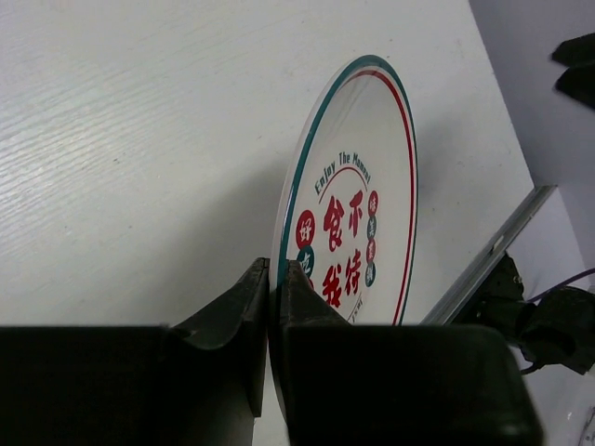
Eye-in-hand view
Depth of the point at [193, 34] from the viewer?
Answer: It's roughly 0.312 meters from the lens.
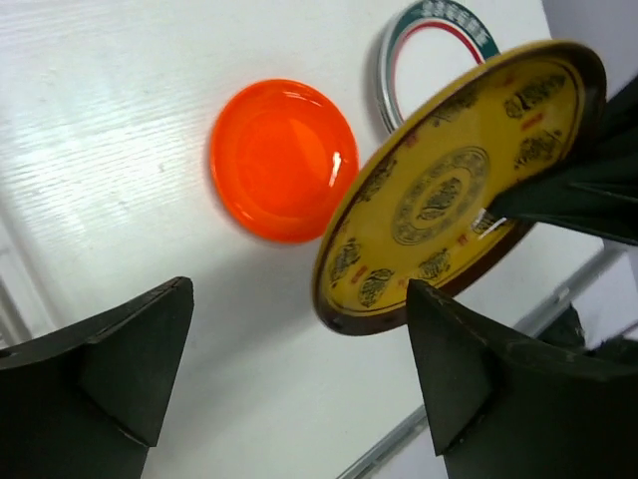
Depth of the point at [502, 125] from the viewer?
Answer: It's roughly 0.161 meters from the lens.
